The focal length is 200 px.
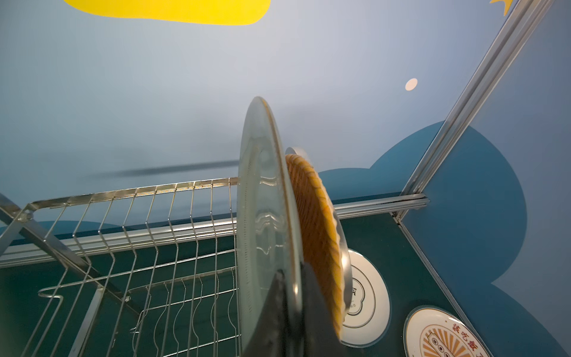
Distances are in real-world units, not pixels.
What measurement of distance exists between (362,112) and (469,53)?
0.752ft

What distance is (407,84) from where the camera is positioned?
0.416 m

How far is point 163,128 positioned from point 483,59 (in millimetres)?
651

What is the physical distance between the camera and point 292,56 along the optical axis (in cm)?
33.5

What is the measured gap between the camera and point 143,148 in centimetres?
38.3

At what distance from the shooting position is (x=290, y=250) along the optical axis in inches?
3.18

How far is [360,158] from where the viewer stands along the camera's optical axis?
529 millimetres

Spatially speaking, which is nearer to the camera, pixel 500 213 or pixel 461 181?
pixel 500 213

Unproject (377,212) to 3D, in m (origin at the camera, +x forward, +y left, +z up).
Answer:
(0.618, -0.285, -0.130)

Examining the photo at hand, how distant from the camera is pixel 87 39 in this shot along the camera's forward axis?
26.8 cm

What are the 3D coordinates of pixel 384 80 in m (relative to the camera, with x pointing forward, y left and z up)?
(0.400, -0.199, 0.162)

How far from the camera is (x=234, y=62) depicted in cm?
32.4

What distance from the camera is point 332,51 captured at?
343 mm

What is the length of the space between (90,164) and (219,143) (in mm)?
241

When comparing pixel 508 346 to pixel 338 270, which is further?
pixel 508 346

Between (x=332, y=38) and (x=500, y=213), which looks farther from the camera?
(x=500, y=213)

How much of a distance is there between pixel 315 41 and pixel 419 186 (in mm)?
527
